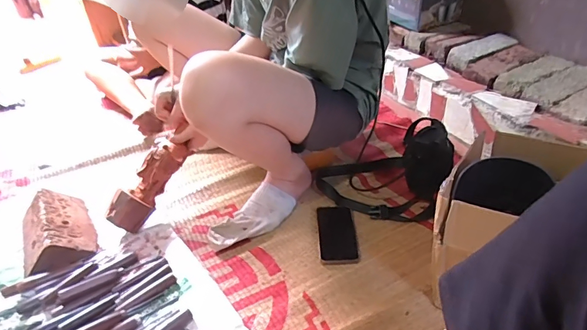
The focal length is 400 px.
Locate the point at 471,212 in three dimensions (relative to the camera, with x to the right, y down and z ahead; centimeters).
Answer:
(24.0, 6.4, 54.1)

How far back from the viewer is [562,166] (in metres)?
0.642

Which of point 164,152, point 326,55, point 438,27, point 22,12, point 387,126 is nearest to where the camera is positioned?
point 326,55

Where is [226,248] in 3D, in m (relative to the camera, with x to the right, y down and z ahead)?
(-0.132, 0.166, 0.791)

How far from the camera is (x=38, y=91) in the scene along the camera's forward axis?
4.689ft

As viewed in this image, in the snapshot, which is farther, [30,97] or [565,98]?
[30,97]

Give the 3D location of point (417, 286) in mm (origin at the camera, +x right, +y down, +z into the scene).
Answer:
(218, 214, 702)

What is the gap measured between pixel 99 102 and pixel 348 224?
99.6cm

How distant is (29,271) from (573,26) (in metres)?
1.369

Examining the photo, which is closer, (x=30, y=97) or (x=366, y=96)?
(x=366, y=96)

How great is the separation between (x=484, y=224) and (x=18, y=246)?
0.869 metres

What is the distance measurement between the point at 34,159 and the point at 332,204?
850 mm

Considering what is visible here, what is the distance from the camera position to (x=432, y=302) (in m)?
0.670

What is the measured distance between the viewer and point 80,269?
2.511ft

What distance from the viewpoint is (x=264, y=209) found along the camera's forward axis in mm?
849

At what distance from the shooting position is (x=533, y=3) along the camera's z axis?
41.71 inches

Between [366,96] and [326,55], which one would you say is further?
[366,96]

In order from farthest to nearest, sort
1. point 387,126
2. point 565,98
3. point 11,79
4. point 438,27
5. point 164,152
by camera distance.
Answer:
point 11,79 → point 438,27 → point 387,126 → point 565,98 → point 164,152

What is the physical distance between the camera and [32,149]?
1160 mm

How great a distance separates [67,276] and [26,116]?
80.5 cm

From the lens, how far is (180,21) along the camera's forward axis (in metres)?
0.931

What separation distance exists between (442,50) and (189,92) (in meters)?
0.877

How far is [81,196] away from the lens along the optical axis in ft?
3.132
